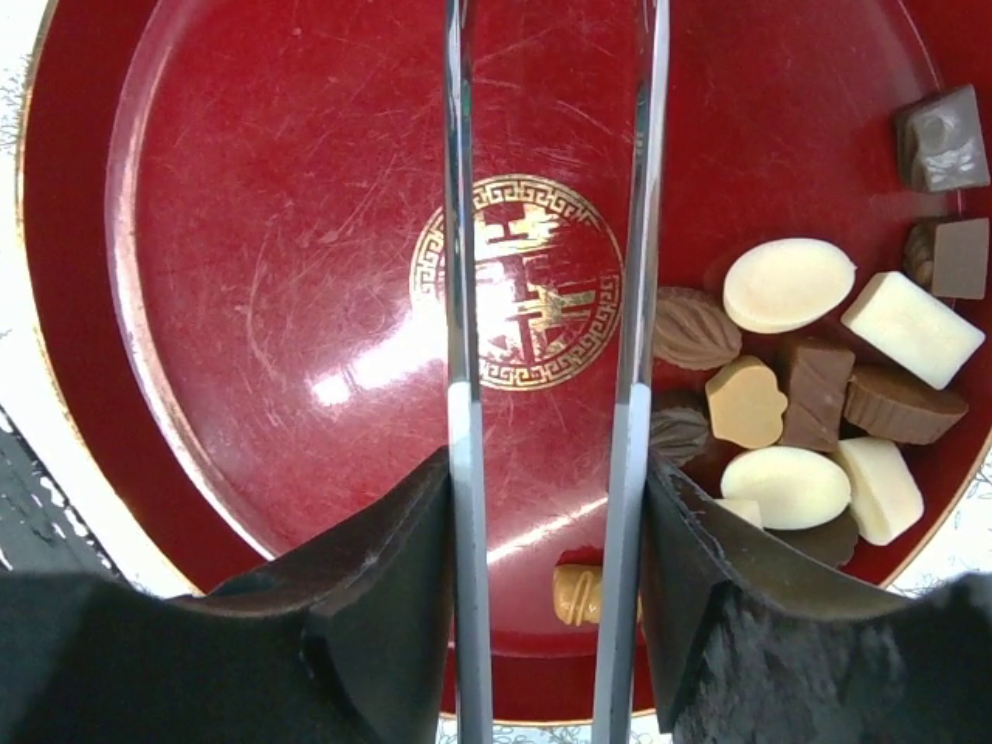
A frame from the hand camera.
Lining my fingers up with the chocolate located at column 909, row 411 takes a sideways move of 4 in to the right.
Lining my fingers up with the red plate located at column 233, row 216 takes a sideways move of 4 in to the left.
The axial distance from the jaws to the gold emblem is 4 in.
